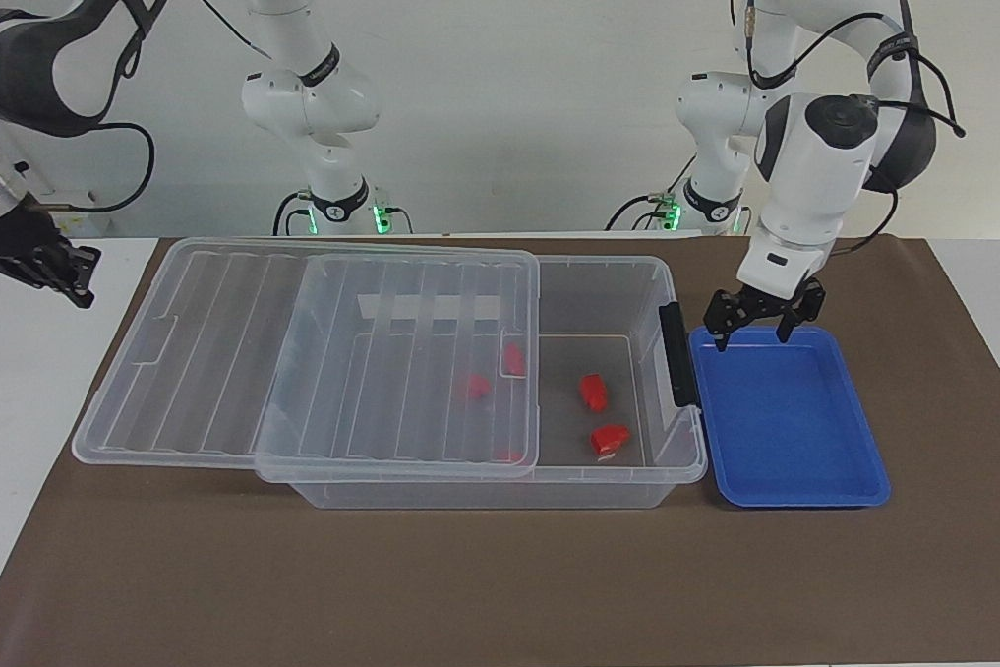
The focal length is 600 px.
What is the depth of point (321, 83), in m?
1.049
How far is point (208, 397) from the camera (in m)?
0.799
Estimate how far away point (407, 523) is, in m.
0.896
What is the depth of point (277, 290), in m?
0.911
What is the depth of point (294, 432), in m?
0.778
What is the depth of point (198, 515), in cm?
89.6
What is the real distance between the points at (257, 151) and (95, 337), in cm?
89.4
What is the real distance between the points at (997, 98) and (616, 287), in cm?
145.2
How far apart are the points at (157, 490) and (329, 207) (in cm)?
64.0
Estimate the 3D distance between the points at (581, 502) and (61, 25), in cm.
81.8
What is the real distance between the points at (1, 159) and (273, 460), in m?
0.416
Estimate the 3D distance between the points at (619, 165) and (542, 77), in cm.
38.3
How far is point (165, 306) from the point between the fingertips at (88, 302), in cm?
11.6
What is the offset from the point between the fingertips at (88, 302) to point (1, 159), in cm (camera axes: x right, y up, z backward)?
4.4, 12.7, 17.8
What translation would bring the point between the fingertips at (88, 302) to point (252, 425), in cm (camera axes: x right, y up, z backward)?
21.1, -15.9, -0.3
